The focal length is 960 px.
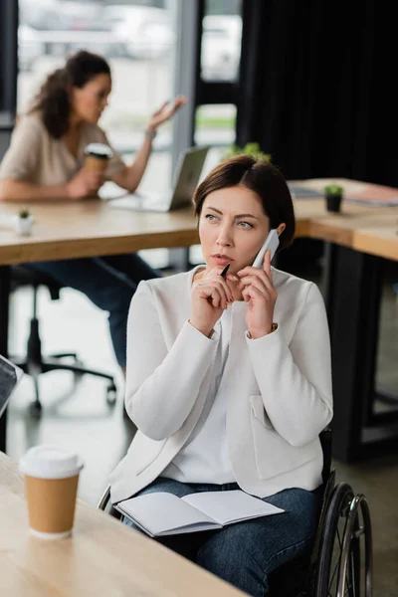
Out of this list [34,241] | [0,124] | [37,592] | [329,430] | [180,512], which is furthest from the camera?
[0,124]

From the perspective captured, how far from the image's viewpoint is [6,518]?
139cm

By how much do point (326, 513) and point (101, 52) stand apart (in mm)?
4463

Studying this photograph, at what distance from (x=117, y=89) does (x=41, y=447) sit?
479 centimetres

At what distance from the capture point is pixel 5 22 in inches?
206

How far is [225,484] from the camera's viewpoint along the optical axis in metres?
1.94

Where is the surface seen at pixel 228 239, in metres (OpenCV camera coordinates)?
(0.06, -0.12, 2.01)

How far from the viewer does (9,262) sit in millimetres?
2918

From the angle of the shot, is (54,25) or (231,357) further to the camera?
(54,25)

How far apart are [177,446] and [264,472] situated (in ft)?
0.60

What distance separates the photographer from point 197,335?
187cm

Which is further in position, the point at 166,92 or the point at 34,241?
the point at 166,92

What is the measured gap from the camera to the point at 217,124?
6.22 meters

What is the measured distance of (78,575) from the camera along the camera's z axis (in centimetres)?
123

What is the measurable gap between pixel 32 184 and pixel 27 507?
248 cm

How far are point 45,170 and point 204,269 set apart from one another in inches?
72.7

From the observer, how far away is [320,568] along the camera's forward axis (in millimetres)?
1680

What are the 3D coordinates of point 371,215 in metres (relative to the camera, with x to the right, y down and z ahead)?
(0.66, -0.32, 3.63)

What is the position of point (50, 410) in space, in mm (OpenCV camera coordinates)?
(-612, 461, 3934)

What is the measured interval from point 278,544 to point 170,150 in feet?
15.0

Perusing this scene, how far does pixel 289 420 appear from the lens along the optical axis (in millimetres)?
1897

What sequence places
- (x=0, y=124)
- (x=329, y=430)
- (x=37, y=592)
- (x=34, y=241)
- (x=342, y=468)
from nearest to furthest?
(x=37, y=592) < (x=329, y=430) < (x=34, y=241) < (x=342, y=468) < (x=0, y=124)

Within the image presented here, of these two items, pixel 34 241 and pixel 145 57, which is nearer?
pixel 34 241
